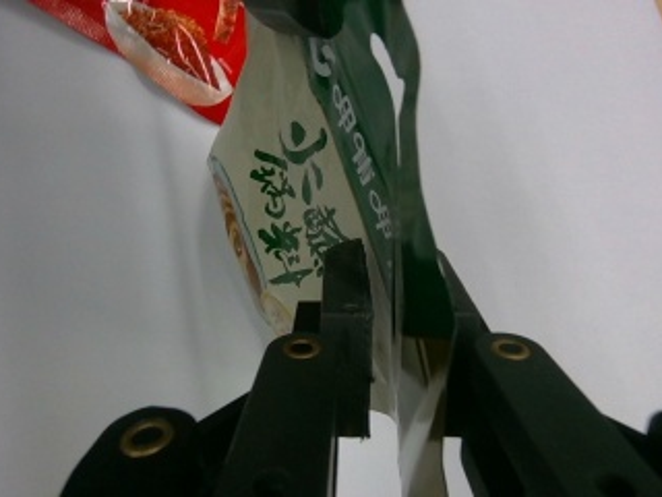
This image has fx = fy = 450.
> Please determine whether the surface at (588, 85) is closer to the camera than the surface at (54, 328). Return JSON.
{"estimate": false}
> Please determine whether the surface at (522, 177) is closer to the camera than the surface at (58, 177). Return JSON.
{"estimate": false}
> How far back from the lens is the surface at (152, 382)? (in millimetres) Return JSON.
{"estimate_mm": 202}
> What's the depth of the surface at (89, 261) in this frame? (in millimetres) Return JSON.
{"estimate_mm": 209}
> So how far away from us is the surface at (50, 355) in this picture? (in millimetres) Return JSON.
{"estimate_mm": 196}
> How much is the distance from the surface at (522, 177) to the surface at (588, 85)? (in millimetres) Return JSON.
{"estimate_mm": 103}
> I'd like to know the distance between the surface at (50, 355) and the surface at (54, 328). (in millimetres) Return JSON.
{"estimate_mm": 11}
